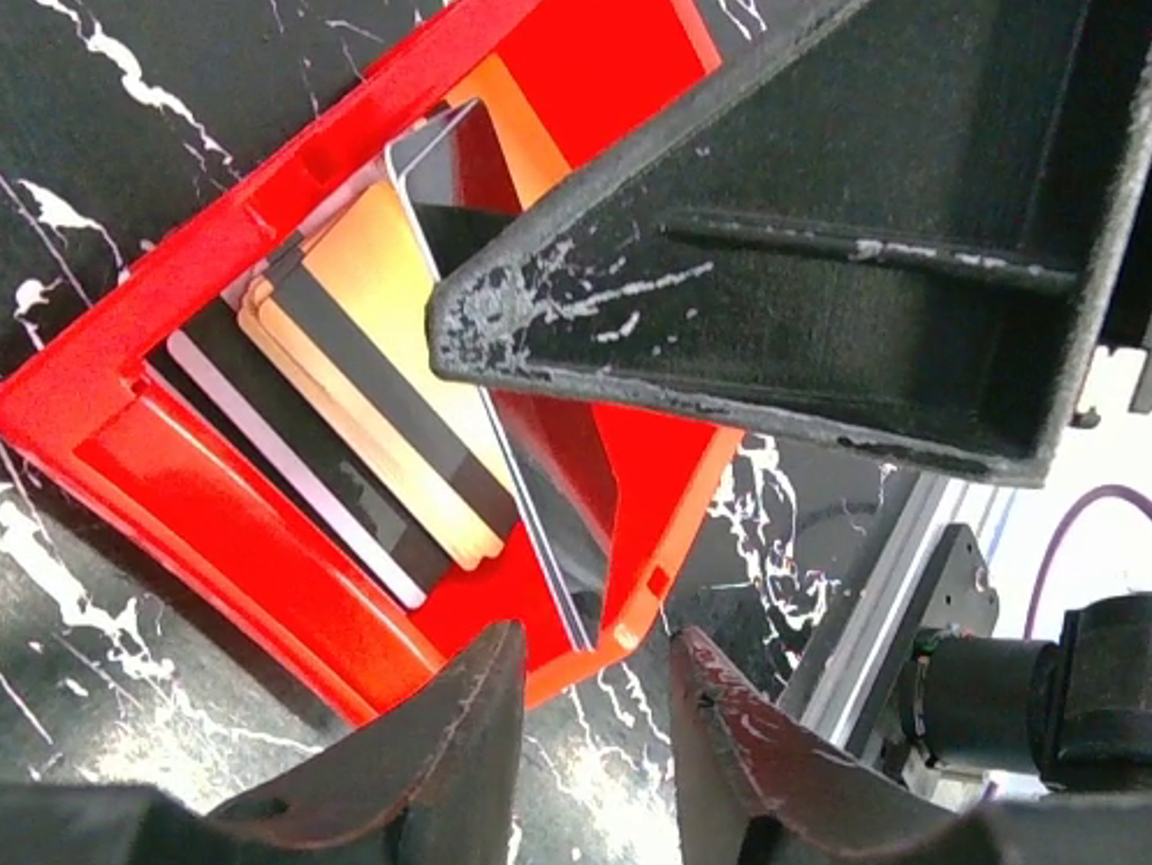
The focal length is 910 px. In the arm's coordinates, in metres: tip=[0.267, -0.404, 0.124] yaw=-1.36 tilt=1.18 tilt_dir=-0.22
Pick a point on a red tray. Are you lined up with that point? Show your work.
Red tray: pixel (596, 45)
Spot straight below the gripper: (570, 647)
Error right in the picture ≈ 0.048 m
Error up in the picture ≈ 0.159 m
Picture right, in the arm's axes = (cos(yaw), sin(yaw)) = (cos(-1.36), sin(-1.36)) = (0.209, -0.978)
Picture up, in the arm's axes = (-sin(yaw), cos(yaw)) = (0.978, 0.209)
Move = error right · picture right + error up · picture up = 0.048 · (0.209, -0.978) + 0.159 · (0.978, 0.209) = (0.166, -0.014) m
Goal = tip + move = (0.267, -0.404) + (0.166, -0.014) = (0.433, -0.418) m
Length of the move = √(0.166² + (-0.014)²) = 0.167 m
Lined up (within 0.02 m)? 0.167 ≥ 0.02, so no
